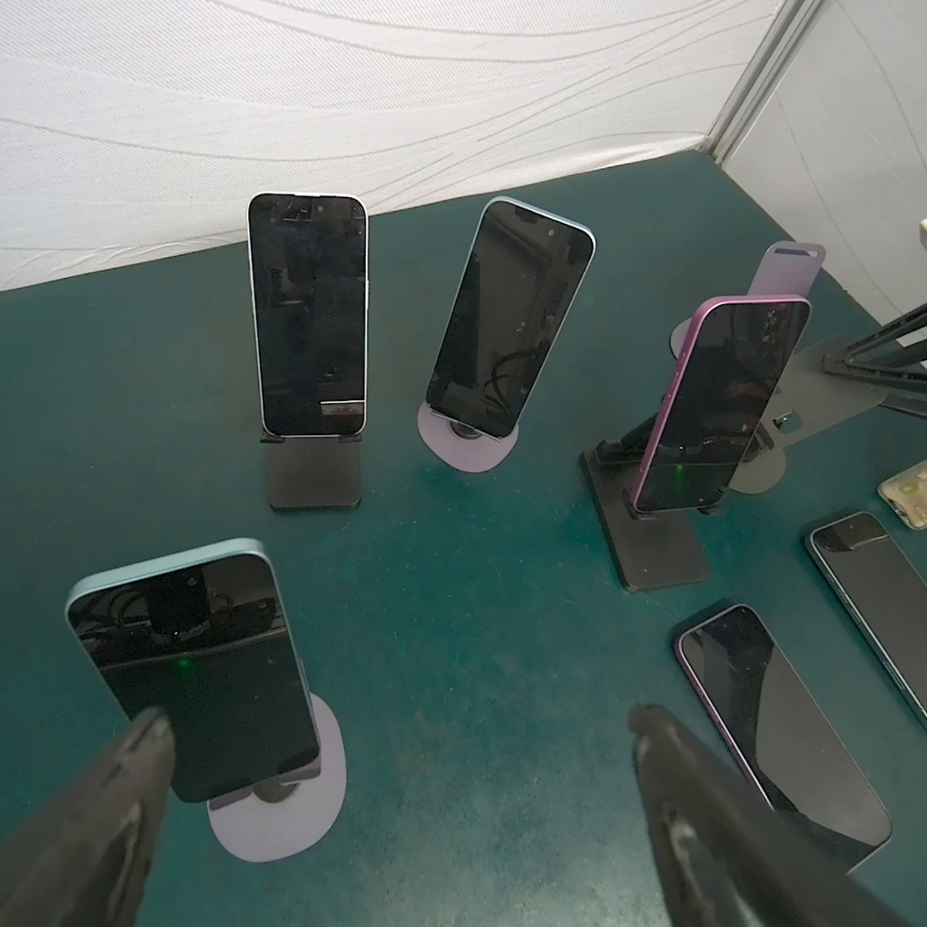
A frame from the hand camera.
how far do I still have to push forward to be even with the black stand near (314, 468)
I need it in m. 0.299
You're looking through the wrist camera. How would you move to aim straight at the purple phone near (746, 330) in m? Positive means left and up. (-0.203, 0.008)
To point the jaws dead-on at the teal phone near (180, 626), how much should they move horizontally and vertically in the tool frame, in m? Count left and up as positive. (0.080, -0.056)
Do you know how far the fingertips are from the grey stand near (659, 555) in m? 0.369
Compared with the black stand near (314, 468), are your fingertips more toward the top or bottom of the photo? bottom
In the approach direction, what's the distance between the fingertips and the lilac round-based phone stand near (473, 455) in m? 0.324
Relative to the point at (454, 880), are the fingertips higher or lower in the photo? higher
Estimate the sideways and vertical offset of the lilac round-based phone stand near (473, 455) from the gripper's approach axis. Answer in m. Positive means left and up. (-0.066, -0.115)
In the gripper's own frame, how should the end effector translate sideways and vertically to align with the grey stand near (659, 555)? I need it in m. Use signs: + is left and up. (-0.205, -0.164)
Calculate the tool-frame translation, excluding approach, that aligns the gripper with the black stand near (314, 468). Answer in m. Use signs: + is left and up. (0.063, -0.112)
